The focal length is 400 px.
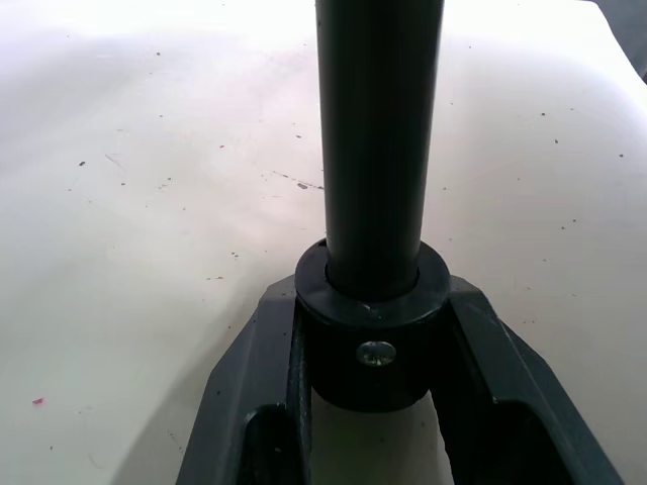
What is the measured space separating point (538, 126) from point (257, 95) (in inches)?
5.55

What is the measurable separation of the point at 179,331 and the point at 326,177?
64mm

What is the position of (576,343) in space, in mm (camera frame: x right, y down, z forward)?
(65, 26, 100)

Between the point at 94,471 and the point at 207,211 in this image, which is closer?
the point at 94,471

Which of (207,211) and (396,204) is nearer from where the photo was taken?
(396,204)

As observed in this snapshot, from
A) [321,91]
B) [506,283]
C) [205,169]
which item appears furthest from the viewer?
[205,169]

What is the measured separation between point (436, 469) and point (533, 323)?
4.8 centimetres

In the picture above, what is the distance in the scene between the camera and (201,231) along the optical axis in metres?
0.132

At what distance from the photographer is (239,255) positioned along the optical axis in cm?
12.4

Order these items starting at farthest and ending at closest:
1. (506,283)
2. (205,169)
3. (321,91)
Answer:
(205,169)
(506,283)
(321,91)

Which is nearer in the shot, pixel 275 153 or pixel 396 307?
pixel 396 307

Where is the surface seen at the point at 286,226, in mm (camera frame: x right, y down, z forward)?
(-12, -5, 135)

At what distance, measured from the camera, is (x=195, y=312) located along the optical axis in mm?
108

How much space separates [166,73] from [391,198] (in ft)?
0.671

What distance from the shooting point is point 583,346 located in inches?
3.91

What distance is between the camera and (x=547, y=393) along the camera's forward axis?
0.197 ft

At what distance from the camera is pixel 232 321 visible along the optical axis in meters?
0.106

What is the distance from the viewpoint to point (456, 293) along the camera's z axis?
0.242 ft

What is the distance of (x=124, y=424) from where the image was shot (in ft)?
0.286

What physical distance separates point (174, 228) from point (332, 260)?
8.0 cm

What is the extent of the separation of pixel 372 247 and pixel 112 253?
0.309ft

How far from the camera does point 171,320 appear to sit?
0.106 metres

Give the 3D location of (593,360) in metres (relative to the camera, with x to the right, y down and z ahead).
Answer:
(0.066, 0.029, 0.096)
